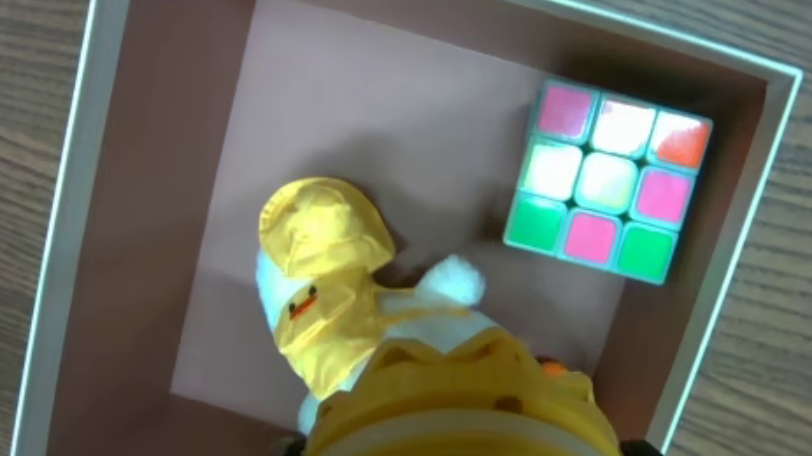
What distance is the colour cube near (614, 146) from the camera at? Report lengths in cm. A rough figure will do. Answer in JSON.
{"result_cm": 19}
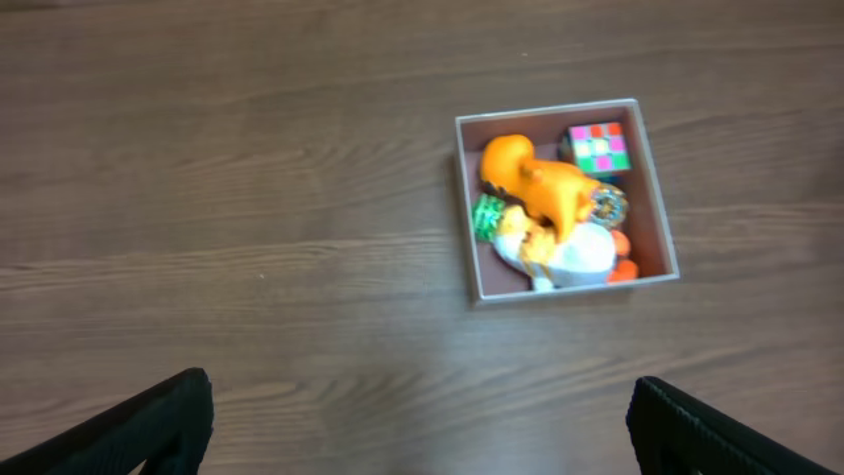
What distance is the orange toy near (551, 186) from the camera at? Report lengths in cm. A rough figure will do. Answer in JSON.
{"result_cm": 44}
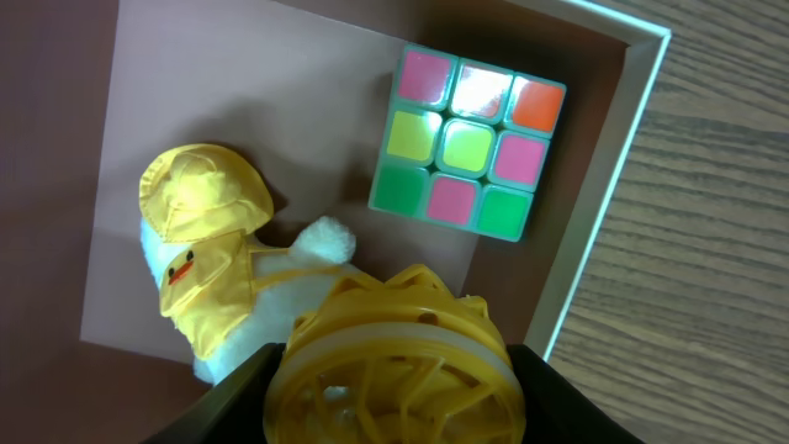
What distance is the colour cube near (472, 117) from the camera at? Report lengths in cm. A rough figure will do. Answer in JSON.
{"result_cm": 14}
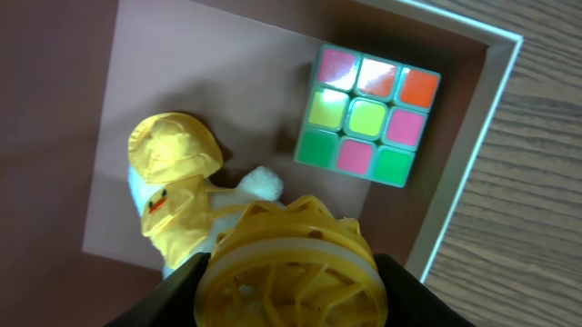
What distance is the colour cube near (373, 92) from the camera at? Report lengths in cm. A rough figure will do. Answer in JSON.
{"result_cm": 14}
